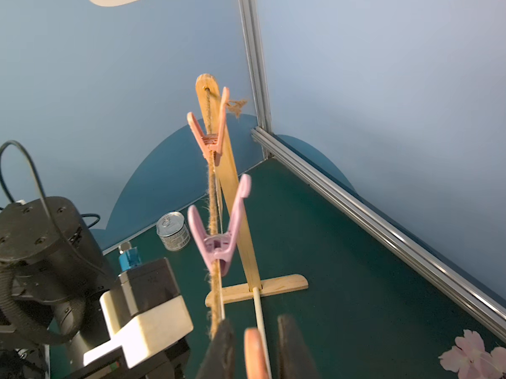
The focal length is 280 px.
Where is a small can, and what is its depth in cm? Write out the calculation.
Pixel: (171, 227)
Opposite edges: (166, 214), (179, 250)
Size in the image = √((179 - 166)² + (250 - 214)²) = 38 px
True size ≈ 9.5 cm
Distance = focal length × true size / size in the image = 280 × 9.5 / 38 = 70.0 cm
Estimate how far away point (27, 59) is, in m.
0.533
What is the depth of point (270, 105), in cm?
84.4
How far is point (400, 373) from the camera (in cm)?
47.4
